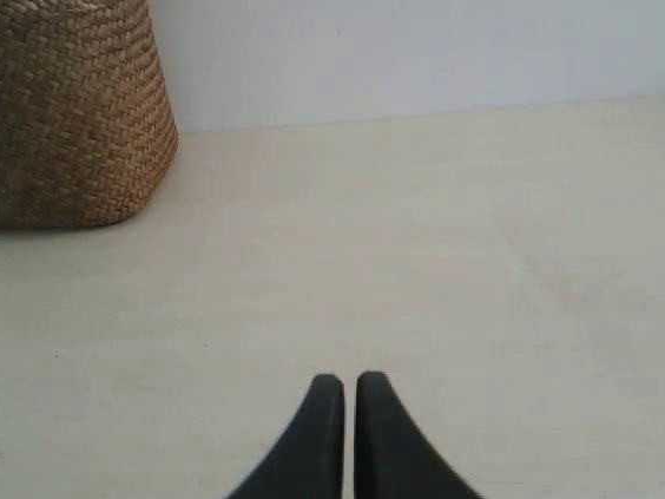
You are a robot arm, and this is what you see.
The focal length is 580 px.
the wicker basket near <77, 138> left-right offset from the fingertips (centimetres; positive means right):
-22
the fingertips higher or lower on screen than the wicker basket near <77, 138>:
lower
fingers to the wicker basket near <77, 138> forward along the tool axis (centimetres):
38
